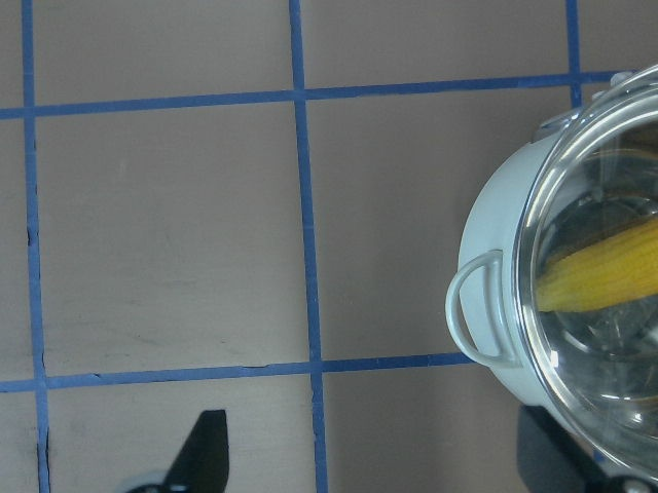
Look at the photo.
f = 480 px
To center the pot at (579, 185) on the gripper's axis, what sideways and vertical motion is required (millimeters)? Right: 174 mm; up: 83 mm
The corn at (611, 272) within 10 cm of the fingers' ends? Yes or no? No
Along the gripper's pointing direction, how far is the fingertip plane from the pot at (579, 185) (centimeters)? Roughly 20.6 cm
